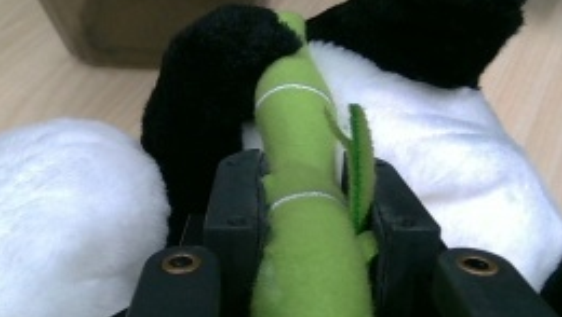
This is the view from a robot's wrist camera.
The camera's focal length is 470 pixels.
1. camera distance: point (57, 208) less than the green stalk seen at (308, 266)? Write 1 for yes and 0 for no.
0
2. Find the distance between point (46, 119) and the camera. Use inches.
10.6in.
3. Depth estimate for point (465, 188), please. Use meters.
0.112m.
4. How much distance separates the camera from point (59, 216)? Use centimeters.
9.4cm.
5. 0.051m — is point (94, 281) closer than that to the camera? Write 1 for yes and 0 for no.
0
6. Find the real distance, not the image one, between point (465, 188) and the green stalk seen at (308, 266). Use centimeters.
5.6cm.
